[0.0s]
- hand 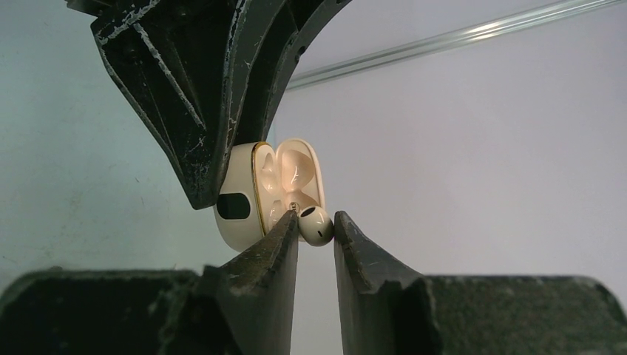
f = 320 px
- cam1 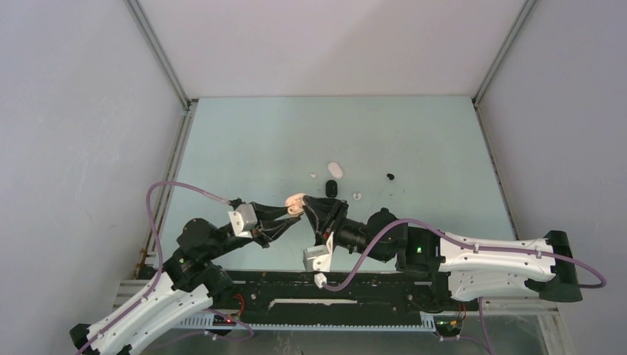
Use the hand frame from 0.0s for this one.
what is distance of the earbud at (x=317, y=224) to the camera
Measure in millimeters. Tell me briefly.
That's 138 millimetres.
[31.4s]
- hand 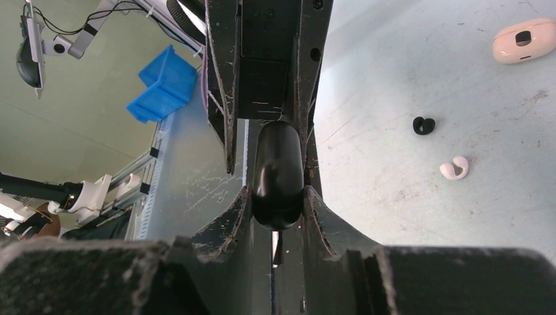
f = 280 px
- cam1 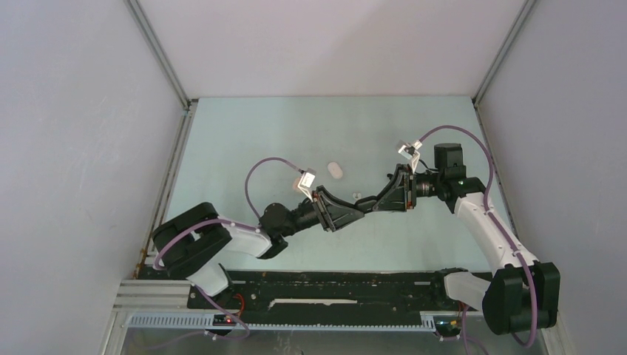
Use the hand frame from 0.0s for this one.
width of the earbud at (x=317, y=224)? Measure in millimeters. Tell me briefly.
Maybe 15 millimetres.
